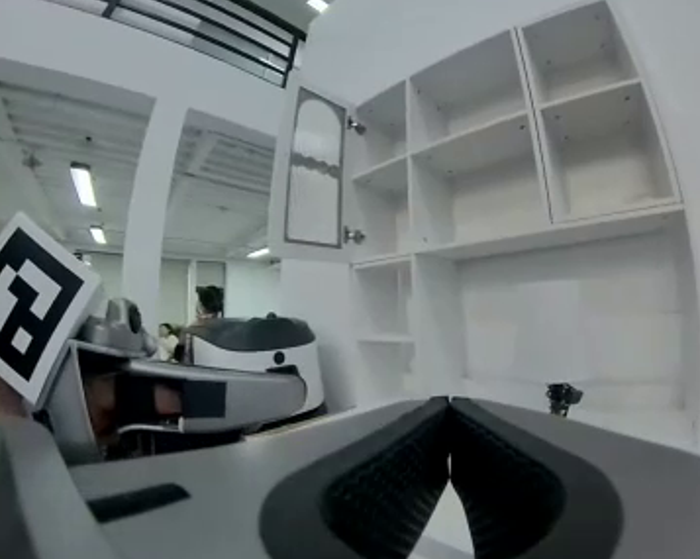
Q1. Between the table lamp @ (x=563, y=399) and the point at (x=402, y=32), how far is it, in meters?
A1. 1.942m

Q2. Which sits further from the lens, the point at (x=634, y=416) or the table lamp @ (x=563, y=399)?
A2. the point at (x=634, y=416)

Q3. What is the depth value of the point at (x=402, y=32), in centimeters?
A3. 140.5cm

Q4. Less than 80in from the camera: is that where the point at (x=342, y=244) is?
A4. yes

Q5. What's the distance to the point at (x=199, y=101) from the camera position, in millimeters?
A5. 1997mm

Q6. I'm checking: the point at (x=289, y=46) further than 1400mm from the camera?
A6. yes

